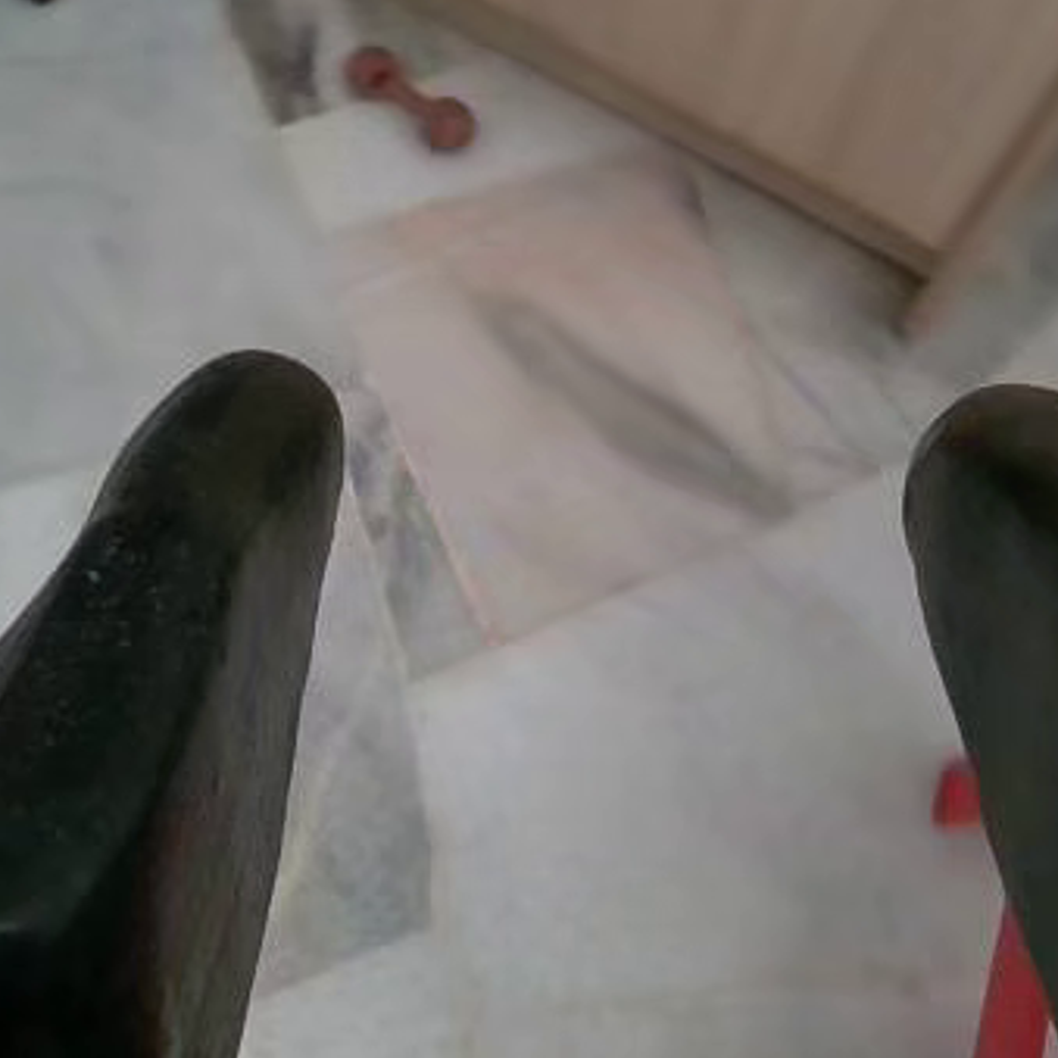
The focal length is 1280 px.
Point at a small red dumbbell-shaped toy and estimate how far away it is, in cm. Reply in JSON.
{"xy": [376, 70], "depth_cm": 93.4}
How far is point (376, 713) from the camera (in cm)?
71.4
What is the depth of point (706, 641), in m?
0.77
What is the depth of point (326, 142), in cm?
92.2
